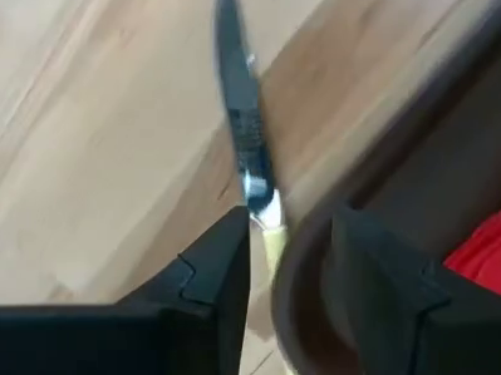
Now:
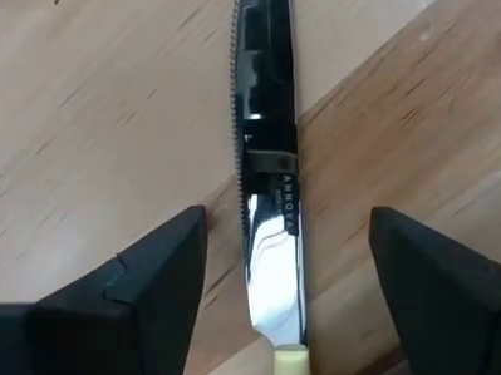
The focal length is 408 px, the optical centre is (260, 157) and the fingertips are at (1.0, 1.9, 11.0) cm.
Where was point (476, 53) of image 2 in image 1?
[349, 32]
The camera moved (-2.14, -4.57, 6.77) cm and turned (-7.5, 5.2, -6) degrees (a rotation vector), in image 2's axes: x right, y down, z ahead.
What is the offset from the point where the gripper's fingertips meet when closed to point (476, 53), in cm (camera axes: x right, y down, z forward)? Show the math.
Match in image 1: (349, 32)
Lens distortion: small
Corrected for the turn = (349, 32) rotated by (7.5, -5.2, 6) degrees = (330, -18)
Disparity in x = 330 − 476 = -146 px
Pixels from centre = 330 − 260 = 70 px
Depth = (focal length × move right − pixels from centre × move ahead) / disparity = (408 × (-2.14) − 70 × 6.77) / (-146) = (-873.12 − 473.9) / (-146) = -1347.02 / (-146) = 9.2 cm
Right of the camera = (x − centre x) × depth / focal length = (476 − 260) × 9.2 / 408 = 4.9 cm
Down from the camera = (y − centre y) × depth / focal length = (53 − 157) × 9.2 / 408 = -2.3 cm
Offset = (right, down, depth) − fingertips = (4.9, -2.3, 9.2) − (1.0, 1.9, 11.0) = (3.9, -4.2, -1.8) cm
Between the fingers? no
